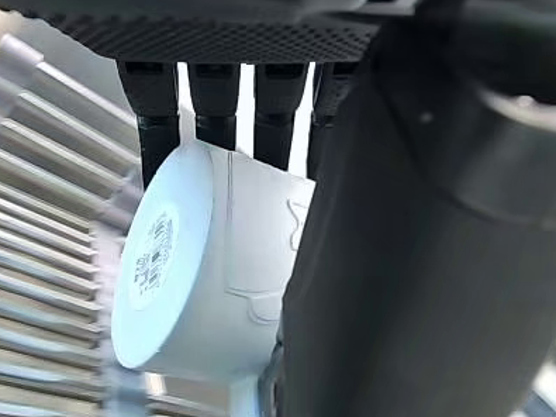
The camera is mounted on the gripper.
Prompt: Which has the larger distance to the camera, the spot at pixel (529, 216) or the spot at pixel (149, 289)?
Response: spot at pixel (149, 289)

Prompt: what depth is the cup at (197, 262) at
Use inches. Roughly is fine. Leave out the unit.
Response: 4

Prompt: For this image, determine the depth of the spot at pixel (452, 227). Use inches. Roughly is fine. Leave out the unit.
Response: 2

Prompt: Tell me which of the spot at pixel (503, 31) and the spot at pixel (328, 102) sits nearer to the lens.
Response: spot at pixel (503, 31)

